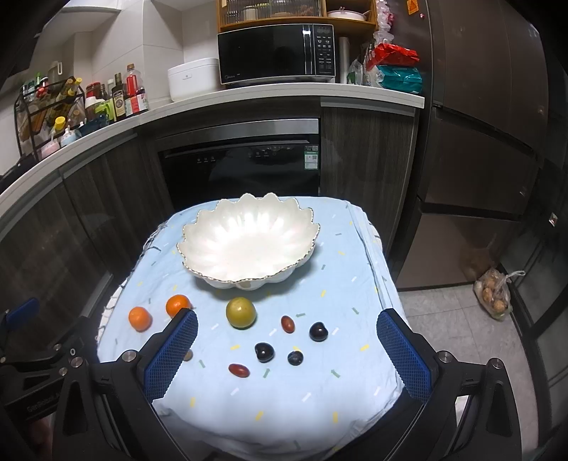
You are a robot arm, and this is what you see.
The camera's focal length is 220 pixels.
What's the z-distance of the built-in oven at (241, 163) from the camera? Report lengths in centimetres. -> 68.5
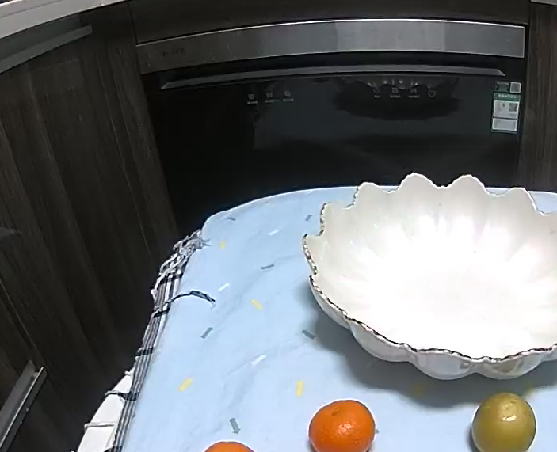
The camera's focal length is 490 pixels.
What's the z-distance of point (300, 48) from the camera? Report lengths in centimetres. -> 67.4
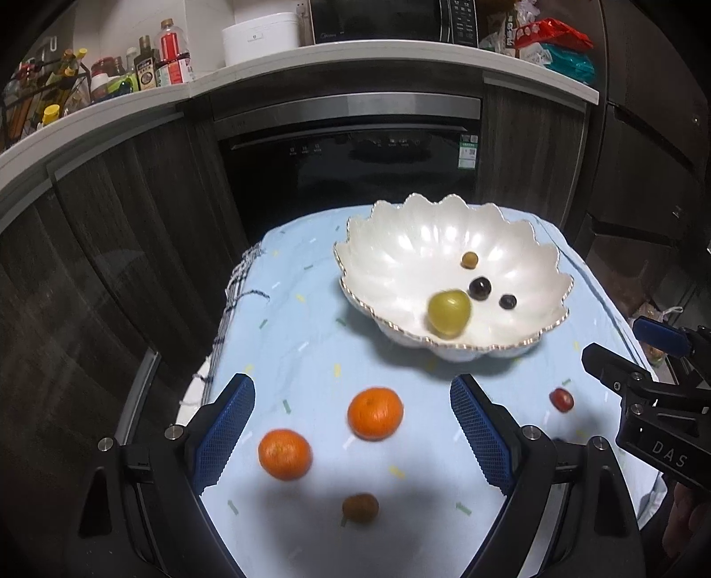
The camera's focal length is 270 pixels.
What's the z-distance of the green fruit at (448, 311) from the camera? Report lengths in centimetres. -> 24.2
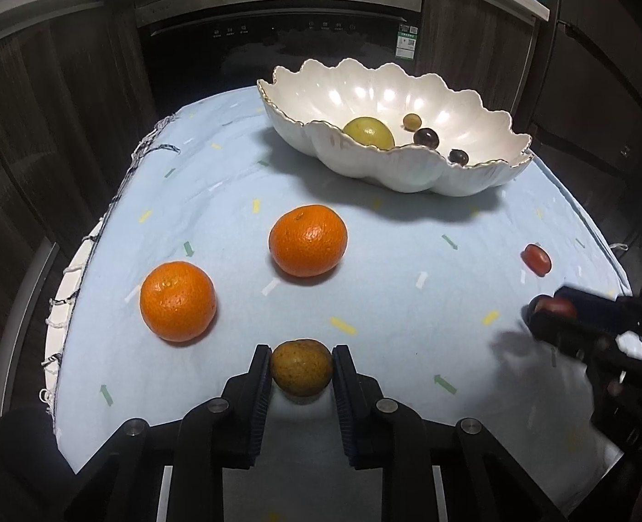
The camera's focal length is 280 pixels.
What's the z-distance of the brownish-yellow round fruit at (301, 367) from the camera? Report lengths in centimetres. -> 9.7
